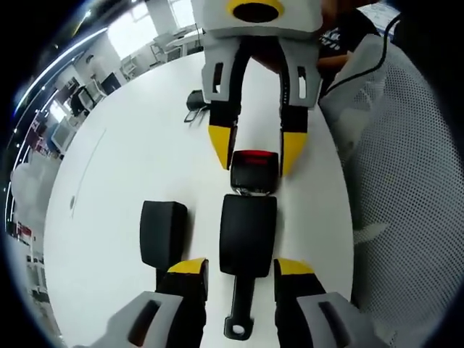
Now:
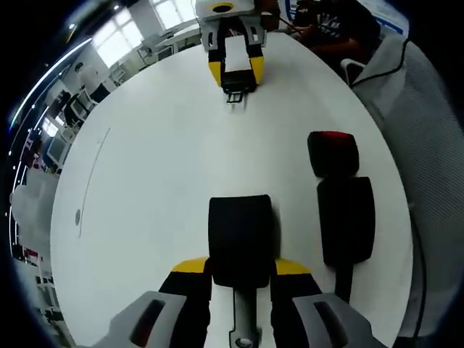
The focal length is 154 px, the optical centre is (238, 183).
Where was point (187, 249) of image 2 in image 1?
[135, 233]
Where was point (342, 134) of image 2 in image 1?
[264, 152]
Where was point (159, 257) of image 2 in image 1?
[119, 237]
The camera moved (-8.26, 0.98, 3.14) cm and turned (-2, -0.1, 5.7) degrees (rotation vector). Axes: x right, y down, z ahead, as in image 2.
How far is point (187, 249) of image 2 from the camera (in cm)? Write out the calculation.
Same point in image 1: (135, 233)
Lens distortion: too large to triangulate
Depth ≈ 14.1 cm
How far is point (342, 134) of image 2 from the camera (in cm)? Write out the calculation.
Same point in image 1: (264, 152)
Lens distortion: too large to triangulate
Depth ≈ 12.5 cm
